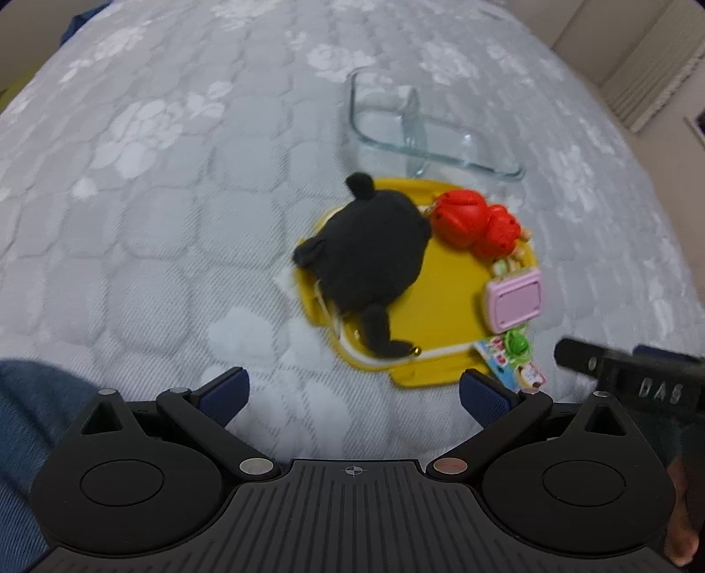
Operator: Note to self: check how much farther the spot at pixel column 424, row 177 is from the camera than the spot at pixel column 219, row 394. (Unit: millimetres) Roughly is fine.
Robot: 223
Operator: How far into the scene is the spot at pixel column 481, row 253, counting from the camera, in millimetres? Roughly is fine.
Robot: 286
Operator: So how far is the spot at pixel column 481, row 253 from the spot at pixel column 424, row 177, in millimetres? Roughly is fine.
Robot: 107
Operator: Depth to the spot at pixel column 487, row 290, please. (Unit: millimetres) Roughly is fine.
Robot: 250
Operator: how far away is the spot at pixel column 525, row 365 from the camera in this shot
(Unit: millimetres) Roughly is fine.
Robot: 245
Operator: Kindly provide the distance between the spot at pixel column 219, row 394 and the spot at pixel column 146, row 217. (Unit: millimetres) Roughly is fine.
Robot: 207
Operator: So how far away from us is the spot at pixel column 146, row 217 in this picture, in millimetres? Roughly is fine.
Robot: 238
